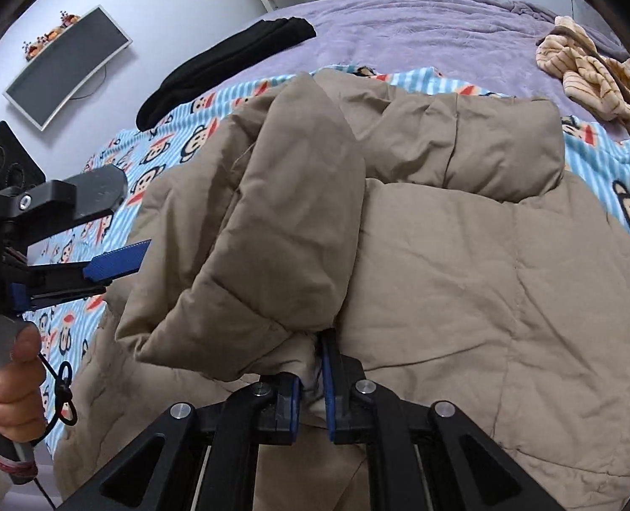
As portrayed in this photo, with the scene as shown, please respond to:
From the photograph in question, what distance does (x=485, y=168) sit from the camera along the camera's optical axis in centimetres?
13.8

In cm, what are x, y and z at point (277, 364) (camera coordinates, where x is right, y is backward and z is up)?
(-1.4, -8.7, -3.9)

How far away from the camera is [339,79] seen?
0.196 m

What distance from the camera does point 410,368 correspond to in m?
0.090

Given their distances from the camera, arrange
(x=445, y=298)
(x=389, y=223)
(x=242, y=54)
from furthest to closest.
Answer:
(x=242, y=54), (x=389, y=223), (x=445, y=298)

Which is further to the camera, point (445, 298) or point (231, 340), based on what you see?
point (445, 298)

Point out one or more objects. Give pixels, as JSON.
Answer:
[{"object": "folded black garment", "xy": [232, 49]}, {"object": "purple bedspread", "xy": [422, 32]}, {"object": "monitor", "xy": [67, 66]}]

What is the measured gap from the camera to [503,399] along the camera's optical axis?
2.91 inches

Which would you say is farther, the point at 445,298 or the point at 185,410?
the point at 445,298

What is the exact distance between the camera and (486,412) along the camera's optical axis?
7.4cm

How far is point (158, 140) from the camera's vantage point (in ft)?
1.303

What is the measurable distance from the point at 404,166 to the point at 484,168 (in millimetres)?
57

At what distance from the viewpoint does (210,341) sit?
7.3 centimetres

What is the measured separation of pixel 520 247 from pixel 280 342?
0.407 feet

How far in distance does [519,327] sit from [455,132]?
134 millimetres

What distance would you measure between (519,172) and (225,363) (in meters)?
0.201

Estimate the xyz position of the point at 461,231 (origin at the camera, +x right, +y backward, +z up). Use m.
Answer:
(0.070, -0.111, 0.013)

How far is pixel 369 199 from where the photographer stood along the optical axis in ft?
0.433
